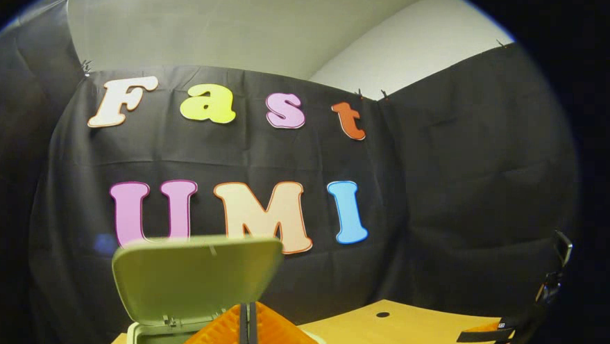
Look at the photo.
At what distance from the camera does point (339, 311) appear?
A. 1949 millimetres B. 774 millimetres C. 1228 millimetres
B. 774 millimetres
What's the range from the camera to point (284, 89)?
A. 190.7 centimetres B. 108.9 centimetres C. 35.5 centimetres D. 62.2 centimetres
B. 108.9 centimetres
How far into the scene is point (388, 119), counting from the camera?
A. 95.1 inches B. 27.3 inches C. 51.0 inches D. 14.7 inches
C. 51.0 inches
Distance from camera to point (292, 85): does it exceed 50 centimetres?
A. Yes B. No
A. Yes
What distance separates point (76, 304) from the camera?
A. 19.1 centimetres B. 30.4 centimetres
B. 30.4 centimetres
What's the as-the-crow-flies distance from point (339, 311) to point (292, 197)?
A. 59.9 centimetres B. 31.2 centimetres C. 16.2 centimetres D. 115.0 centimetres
A. 59.9 centimetres
